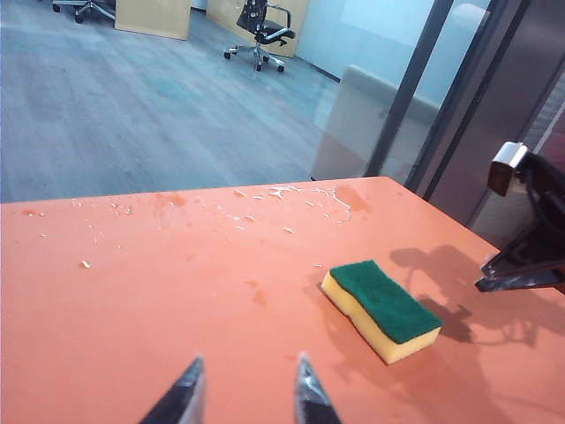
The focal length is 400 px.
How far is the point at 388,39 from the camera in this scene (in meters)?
3.138

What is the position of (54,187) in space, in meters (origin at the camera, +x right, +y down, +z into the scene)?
(-0.870, -0.094, 1.489)

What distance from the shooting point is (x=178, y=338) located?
12.80 inches

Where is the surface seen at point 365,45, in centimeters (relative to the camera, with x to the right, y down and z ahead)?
(63.2, -139.7, 335.5)

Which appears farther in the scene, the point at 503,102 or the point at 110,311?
the point at 503,102

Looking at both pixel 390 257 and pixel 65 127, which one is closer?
pixel 390 257

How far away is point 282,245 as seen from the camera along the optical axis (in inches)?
18.88

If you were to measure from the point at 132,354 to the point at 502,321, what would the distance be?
1.319 feet

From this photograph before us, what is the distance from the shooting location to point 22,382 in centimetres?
26.1

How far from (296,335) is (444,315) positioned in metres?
0.187

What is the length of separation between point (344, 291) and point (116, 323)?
207 millimetres

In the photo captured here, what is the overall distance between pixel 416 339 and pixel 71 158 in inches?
67.13

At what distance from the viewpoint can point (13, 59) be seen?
2.452 metres

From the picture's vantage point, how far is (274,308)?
1.264 feet

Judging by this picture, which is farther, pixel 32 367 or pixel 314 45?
pixel 314 45

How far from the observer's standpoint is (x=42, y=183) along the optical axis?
1.490 metres

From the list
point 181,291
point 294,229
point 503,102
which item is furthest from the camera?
point 503,102

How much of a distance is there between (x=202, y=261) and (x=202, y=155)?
1.684 m

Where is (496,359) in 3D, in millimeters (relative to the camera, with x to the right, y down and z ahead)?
(210, 149, 410)

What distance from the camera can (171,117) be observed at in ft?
7.688

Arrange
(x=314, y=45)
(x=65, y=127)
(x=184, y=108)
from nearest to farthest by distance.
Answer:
(x=65, y=127) < (x=184, y=108) < (x=314, y=45)

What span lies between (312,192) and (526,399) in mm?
375

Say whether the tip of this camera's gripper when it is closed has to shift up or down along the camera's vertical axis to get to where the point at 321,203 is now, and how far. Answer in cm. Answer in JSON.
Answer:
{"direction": "up", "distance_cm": 5.2}

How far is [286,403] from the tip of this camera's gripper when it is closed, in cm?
23.3

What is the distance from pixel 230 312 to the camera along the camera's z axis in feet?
1.197

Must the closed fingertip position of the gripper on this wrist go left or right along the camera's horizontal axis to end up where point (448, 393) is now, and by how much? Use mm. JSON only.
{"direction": "right", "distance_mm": 149}

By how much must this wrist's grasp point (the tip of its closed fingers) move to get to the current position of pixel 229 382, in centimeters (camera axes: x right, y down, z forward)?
(-3.6, 9.0, 21.0)
